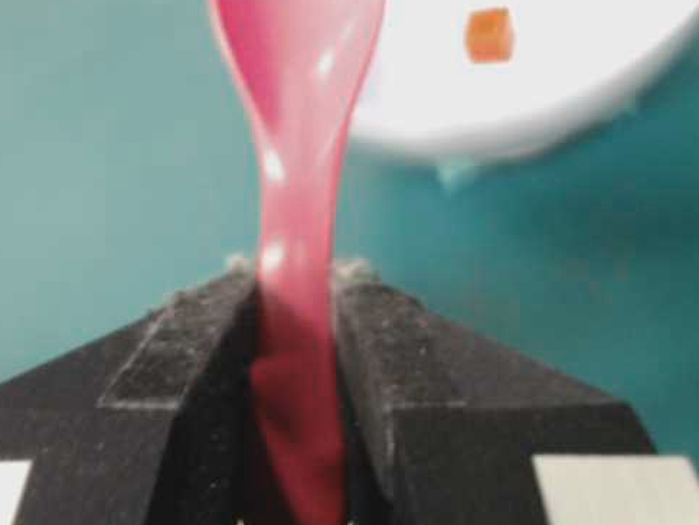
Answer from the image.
Which is nearer to the camera, would you say: the surface at column 320, row 478 or the surface at column 120, row 52?
surface at column 320, row 478
Give me the depth of the red block. [cm] Digits only.
32
Report the depth value at the surface at column 510, row 209. [cm] Digits only.
30
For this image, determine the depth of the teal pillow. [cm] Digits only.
teal pillow not found
